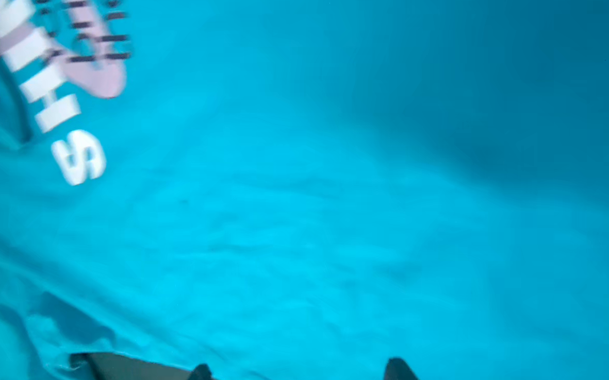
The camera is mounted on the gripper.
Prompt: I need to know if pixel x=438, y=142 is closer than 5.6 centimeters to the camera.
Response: No.

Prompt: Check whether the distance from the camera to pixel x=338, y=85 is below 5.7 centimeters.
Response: No.

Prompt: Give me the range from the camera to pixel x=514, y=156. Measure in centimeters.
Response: 13.0 centimeters.

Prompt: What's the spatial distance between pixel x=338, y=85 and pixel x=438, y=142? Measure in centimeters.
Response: 4.4 centimeters.

